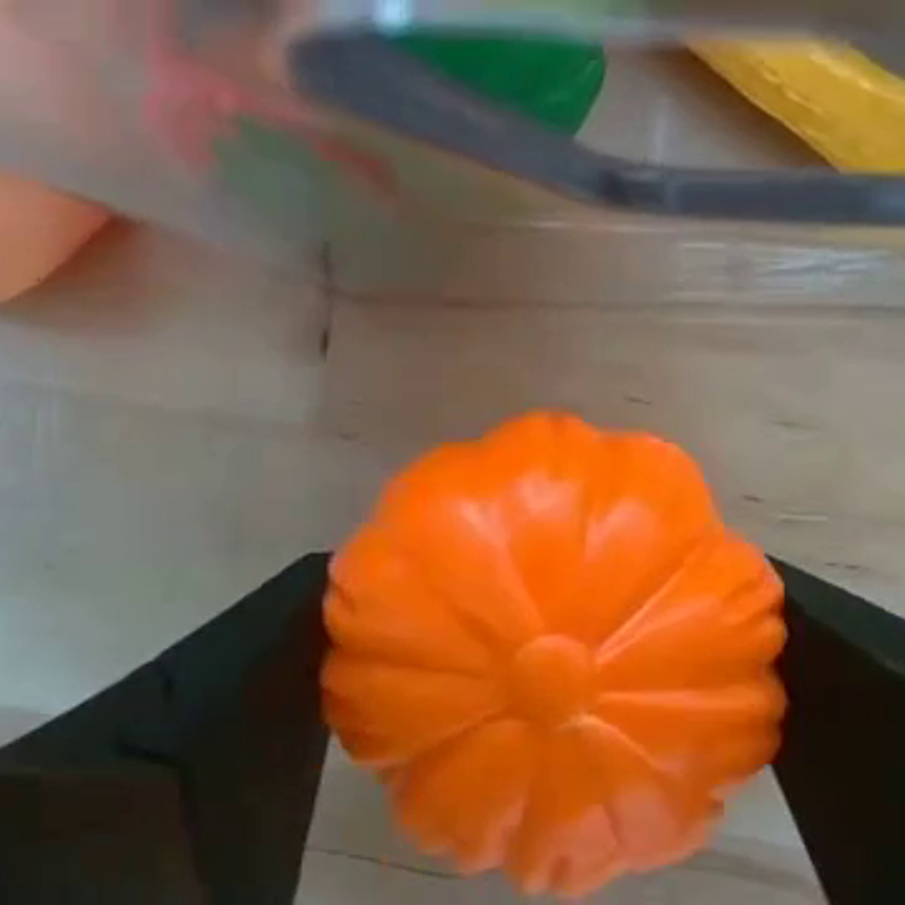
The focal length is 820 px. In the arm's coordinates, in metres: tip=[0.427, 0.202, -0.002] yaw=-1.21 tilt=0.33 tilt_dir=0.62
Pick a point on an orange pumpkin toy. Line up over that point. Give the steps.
Orange pumpkin toy: pixel (559, 624)
Spot straight below the gripper: (559, 591)
Error right in the picture ≈ 0.000 m
Error up in the picture ≈ 0.003 m
Picture right, in the arm's axes = (cos(yaw), sin(yaw)) = (cos(-1.21), sin(-1.21)) = (0.353, -0.936)
Picture up, in the arm's axes = (-sin(yaw), cos(yaw)) = (0.936, 0.353)
Move = error right × picture right + error up × picture up = 0.000 × (0.353, -0.936) + 0.003 × (0.936, 0.353) = (0.003, 0.001) m
Target = tip + move = (0.427, 0.202) + (0.003, 0.001) = (0.430, 0.203) m
Length of the move = √(0.003² + 0.001²) = 0.003 m
Lined up before moving (within 0.02 m)? 0.003 < 0.02, so yes
